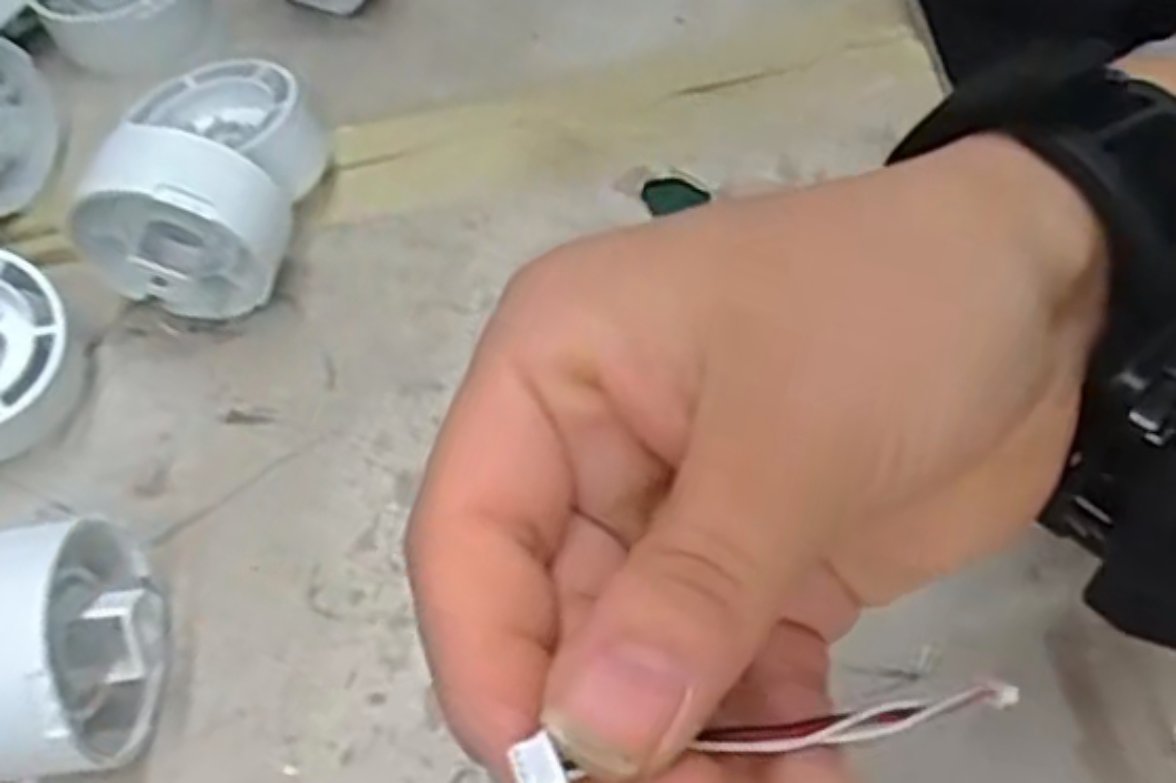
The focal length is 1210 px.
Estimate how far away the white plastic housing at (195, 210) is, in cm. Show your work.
Edges: (76, 193), (284, 264)
Actual size ~ 6.0 cm
Size in pixels = sqrt((284 - 76)**2 + (264 - 193)**2) = 220 px
Depth = focal length * actual size / size in pixels = 1210 * 6.0 / 220 = 33.0 cm
